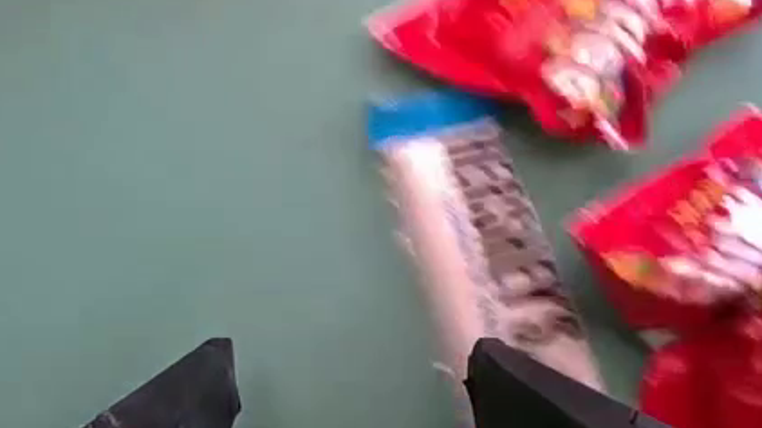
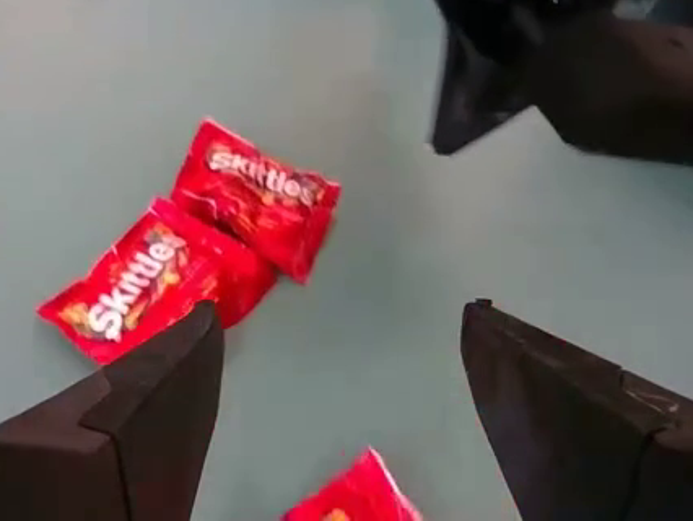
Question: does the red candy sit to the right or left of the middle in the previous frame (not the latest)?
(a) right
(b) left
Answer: a

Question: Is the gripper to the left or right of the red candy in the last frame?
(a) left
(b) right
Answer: b

